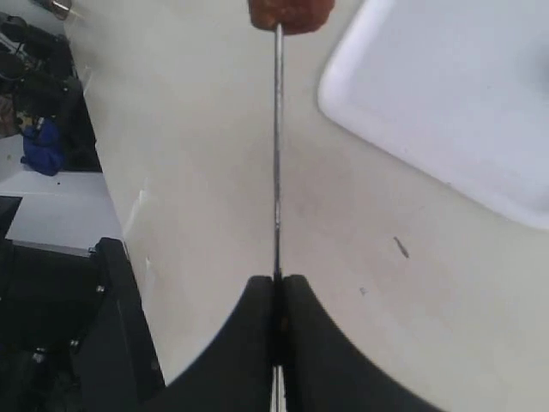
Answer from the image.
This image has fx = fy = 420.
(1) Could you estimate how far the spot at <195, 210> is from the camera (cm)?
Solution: 40 cm
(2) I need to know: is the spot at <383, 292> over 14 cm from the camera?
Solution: Yes
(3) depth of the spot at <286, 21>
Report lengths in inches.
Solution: 4 in
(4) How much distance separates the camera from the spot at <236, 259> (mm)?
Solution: 328 mm
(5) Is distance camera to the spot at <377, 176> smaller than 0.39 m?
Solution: Yes
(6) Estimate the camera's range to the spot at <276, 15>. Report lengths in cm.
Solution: 10 cm
